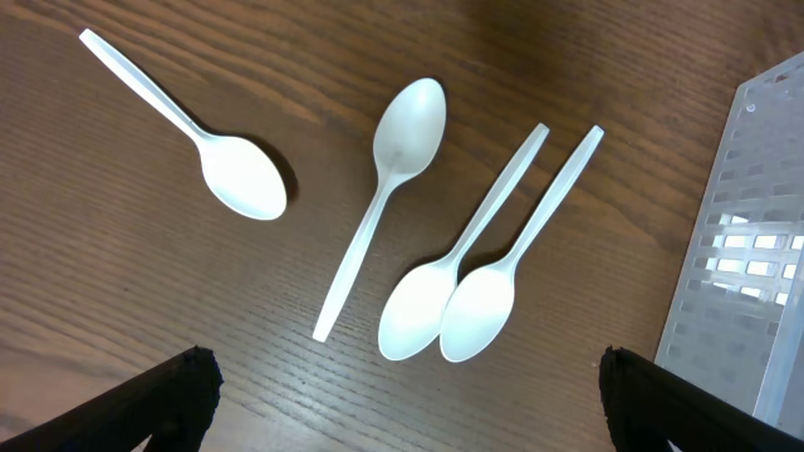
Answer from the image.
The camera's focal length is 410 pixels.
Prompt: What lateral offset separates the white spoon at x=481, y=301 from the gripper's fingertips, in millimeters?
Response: right by 46 millimeters

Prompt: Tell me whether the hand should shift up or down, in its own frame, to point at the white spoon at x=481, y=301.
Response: down

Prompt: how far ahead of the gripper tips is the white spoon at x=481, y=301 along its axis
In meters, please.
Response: 0.125 meters

